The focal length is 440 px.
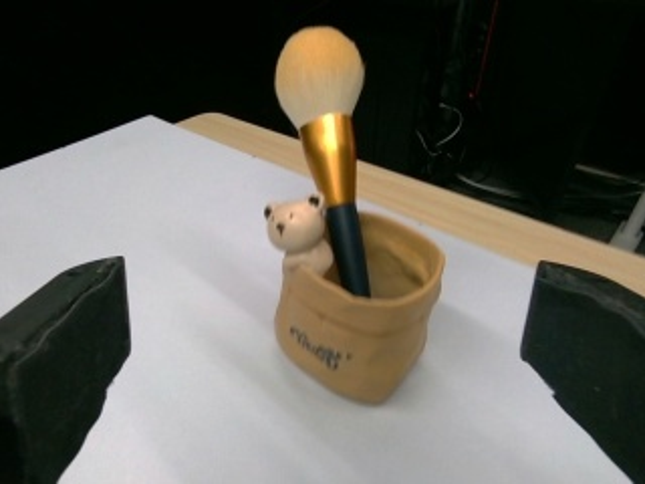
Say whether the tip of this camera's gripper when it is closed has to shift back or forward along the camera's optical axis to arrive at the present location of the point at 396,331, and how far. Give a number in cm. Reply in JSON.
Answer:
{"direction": "forward", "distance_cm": 9.0}

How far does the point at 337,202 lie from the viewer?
0.23 m

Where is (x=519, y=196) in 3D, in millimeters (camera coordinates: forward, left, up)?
(1674, -714, 166)

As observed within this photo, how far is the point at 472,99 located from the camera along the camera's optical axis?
1.63m

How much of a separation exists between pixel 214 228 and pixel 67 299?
303mm

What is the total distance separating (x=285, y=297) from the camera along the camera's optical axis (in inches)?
9.07

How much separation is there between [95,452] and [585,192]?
1867 mm

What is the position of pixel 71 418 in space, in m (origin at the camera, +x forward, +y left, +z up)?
(0.065, 0.039, -0.028)

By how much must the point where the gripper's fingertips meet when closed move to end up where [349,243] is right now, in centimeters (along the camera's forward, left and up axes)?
(11.5, -1.5, 0.6)

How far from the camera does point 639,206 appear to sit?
1377 mm

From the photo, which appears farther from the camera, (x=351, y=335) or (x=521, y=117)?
(x=521, y=117)

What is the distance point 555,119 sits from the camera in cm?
131.1

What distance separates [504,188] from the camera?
1.71 meters

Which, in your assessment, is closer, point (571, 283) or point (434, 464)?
point (571, 283)

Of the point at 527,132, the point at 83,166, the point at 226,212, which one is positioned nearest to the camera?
the point at 226,212

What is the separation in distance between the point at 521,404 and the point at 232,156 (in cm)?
35.6

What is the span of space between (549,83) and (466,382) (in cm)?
131.6

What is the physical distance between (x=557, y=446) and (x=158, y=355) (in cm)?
21.8

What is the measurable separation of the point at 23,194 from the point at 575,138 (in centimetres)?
130.7

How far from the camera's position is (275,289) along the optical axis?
30.7cm

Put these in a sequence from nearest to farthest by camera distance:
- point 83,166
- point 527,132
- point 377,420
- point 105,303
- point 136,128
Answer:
point 105,303 → point 377,420 → point 83,166 → point 136,128 → point 527,132

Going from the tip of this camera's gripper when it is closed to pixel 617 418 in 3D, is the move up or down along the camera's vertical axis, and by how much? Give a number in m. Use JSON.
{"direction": "down", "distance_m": 0.022}

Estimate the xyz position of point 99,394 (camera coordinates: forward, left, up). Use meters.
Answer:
(0.073, 0.039, -0.027)

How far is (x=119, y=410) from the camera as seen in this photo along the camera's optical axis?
0.750ft

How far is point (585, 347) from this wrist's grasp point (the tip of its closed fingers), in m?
0.06

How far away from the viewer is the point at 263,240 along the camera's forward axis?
0.35 m

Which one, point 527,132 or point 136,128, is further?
point 527,132
